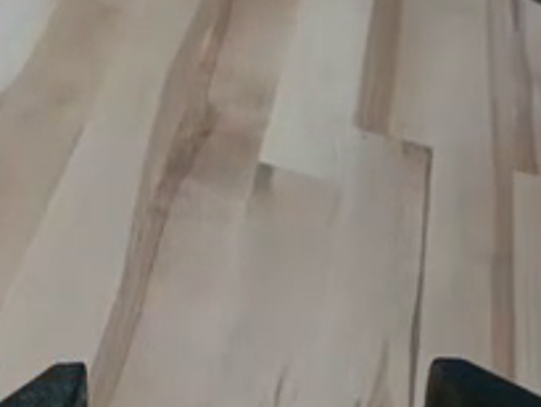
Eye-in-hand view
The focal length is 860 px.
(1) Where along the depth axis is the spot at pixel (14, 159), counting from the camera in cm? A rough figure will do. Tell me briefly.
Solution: Roughly 40 cm.
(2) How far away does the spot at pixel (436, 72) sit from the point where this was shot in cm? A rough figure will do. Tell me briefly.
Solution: Depth: 51 cm.
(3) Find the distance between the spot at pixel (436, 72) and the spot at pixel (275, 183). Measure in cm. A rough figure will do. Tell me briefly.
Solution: Approximately 14 cm.
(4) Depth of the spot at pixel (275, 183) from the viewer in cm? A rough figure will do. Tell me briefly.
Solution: Approximately 42 cm.
